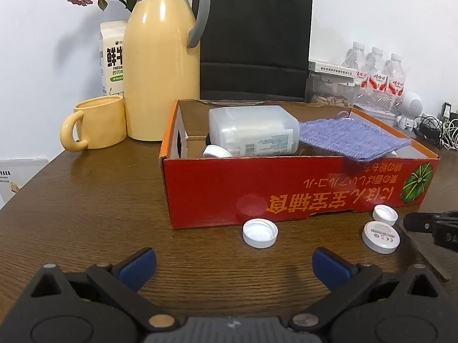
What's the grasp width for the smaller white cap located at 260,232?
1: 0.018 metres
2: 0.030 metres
2
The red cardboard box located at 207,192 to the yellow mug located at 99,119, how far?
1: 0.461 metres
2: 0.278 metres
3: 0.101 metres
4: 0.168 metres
2
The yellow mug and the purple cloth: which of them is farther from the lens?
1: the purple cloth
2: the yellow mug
2
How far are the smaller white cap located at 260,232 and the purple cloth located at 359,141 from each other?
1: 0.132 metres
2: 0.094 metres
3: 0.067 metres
1
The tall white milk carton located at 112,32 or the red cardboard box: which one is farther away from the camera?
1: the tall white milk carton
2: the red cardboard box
1
